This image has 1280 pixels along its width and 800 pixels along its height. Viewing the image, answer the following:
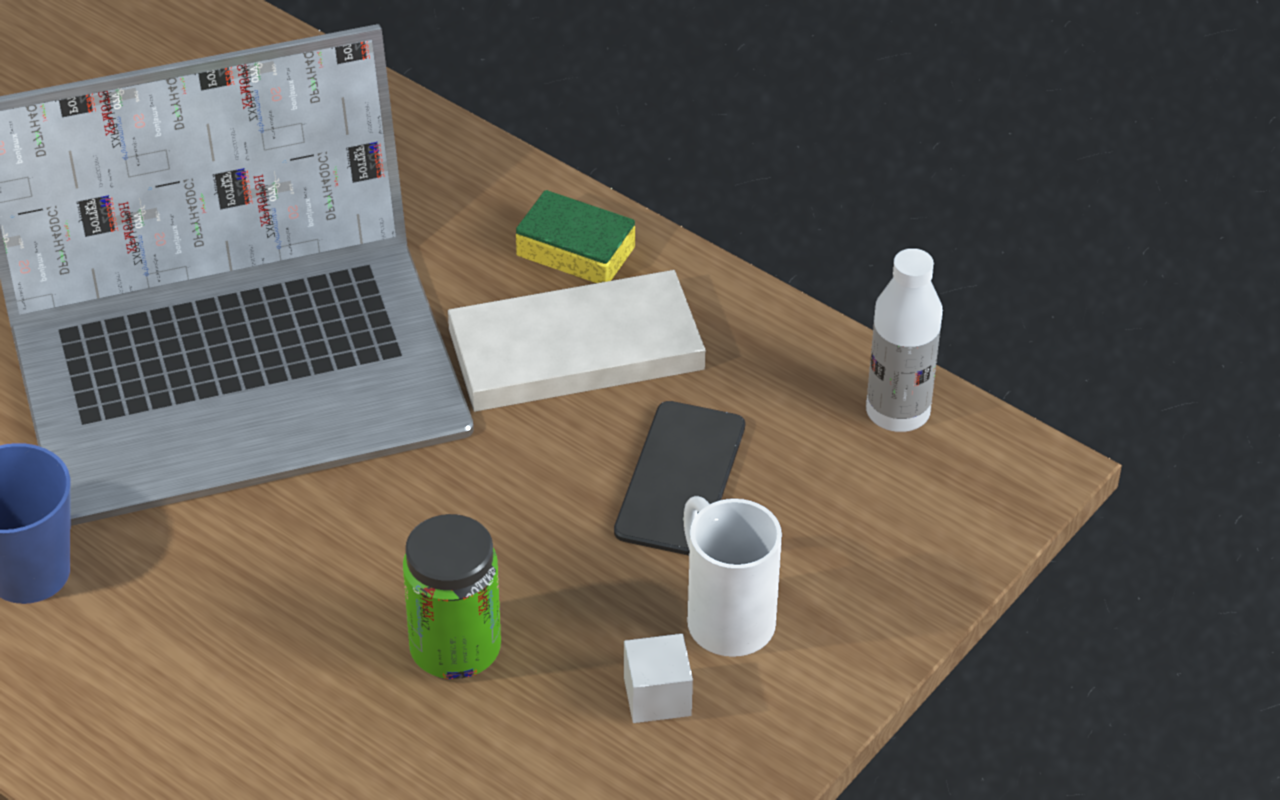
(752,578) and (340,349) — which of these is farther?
(340,349)

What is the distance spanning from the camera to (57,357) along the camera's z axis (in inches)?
93.54

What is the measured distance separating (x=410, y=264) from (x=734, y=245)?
142.5cm

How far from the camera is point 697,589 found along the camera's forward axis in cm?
215.0

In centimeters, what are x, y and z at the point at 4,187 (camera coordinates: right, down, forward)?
(-50.8, -17.0, 233.0)

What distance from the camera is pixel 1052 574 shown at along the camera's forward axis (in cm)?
345.8

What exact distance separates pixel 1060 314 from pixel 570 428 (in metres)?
1.541

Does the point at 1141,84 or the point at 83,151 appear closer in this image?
the point at 83,151

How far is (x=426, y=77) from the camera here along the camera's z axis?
406.8 cm

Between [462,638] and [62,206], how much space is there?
524 mm

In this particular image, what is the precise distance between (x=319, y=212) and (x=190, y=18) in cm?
36.0

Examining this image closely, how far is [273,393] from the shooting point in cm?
235.0

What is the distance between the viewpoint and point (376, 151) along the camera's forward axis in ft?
7.919

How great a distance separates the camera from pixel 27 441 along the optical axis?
2.328m

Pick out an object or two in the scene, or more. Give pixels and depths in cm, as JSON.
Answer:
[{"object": "cube", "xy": [658, 678], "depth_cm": 211.5}, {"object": "phone", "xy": [677, 473], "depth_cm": 229.9}]

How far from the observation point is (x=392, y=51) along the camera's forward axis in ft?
13.469

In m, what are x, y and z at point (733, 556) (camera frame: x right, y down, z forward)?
(0.071, 0.118, 2.199)
